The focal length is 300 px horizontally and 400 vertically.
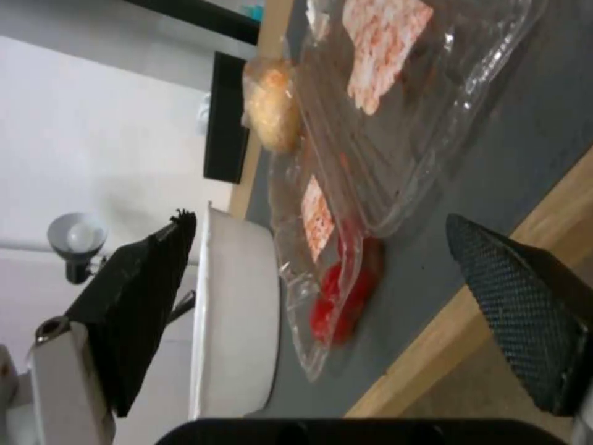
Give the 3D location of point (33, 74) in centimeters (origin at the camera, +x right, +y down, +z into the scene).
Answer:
(-61.0, -25.3, 68.7)

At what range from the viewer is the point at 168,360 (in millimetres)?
1307

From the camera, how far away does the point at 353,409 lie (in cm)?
21.5

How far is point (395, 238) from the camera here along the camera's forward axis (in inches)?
7.15

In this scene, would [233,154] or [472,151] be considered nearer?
[472,151]

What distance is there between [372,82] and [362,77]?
0.58 inches

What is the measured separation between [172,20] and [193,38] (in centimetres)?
7.7

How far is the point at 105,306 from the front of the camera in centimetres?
7.6

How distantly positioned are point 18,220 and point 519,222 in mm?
1204

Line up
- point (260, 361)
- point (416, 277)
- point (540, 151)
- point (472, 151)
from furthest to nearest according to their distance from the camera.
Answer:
point (260, 361) → point (416, 277) → point (472, 151) → point (540, 151)

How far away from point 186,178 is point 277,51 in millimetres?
530

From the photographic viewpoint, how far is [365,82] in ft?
0.69

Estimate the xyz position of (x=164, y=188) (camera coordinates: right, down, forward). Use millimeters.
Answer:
(-414, -77, 931)

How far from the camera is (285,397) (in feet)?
1.11

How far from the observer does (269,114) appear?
35.2 centimetres

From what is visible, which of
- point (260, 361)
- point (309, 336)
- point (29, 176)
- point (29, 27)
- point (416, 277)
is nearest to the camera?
point (416, 277)

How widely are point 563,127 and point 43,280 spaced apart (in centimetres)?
128.8

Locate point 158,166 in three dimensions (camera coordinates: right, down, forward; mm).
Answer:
(-412, -121, 885)

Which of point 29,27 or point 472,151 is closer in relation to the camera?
point 472,151

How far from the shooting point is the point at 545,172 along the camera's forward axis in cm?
10.7

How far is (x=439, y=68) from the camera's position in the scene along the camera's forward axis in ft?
0.50

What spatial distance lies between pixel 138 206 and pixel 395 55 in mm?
959

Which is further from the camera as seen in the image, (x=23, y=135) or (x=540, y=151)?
(x=23, y=135)
